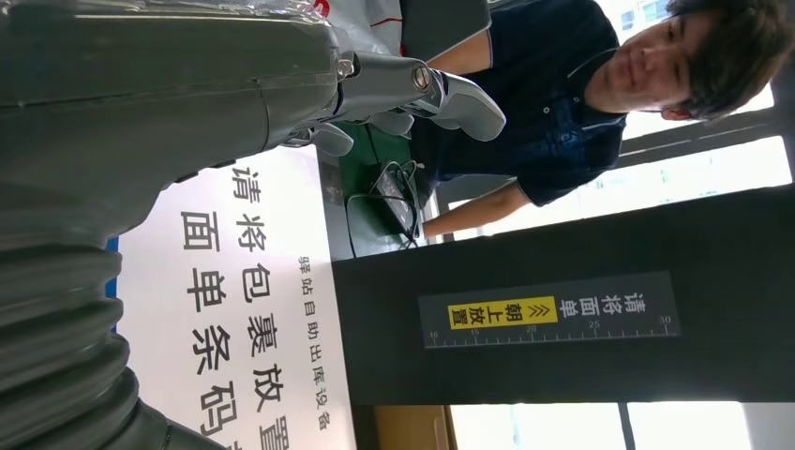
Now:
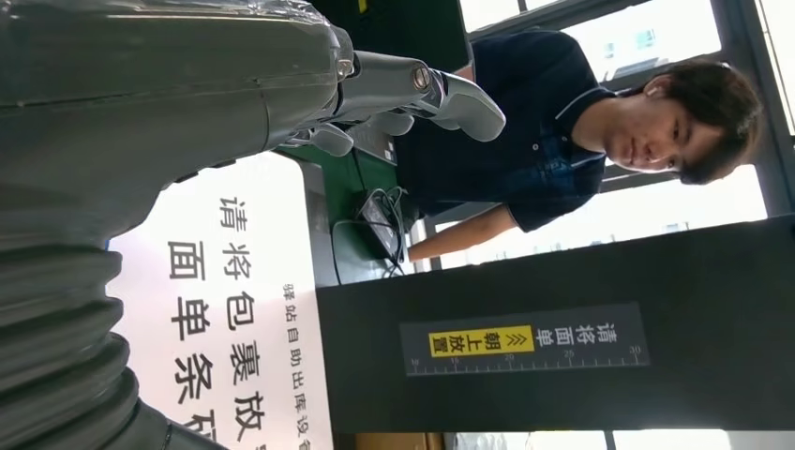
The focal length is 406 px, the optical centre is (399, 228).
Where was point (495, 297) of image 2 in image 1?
[516, 268]
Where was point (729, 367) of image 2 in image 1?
[767, 338]
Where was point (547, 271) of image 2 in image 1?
[572, 240]
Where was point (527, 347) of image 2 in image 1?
[550, 318]
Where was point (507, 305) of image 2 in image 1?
[529, 275]
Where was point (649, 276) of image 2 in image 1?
[681, 243]
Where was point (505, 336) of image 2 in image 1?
[527, 307]
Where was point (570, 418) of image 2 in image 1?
[595, 390]
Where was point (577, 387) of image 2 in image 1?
[603, 359]
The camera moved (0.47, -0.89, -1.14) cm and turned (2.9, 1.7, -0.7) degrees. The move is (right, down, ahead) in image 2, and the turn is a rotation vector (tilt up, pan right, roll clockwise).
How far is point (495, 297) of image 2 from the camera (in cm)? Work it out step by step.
In image 1: (516, 268)
Lens distortion: small
Without the rotation = (516, 268) rotated by (-2.9, -1.7, 0.7) degrees = (503, 290)
Shift in x = 503 - 495 = 8 px, too small to triangulate
Depth by eye ~ 36.7 cm
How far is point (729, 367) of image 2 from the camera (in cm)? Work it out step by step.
In image 1: (767, 338)
Lens distortion: small
Without the rotation = (767, 338) rotated by (-2.9, -1.7, 0.7) degrees = (749, 362)
Shift in x = 749 - 729 = 20 px
Pixels from centre = 749 - 399 = 350 px
Depth = (focal length * move right - pixels from centre * move ahead) / shift = (406 * 0.47 - 350 * (-1.14)) / 20 = (190.82 - (-399)) / 20 = 589.82 / 20 = 29.5 cm
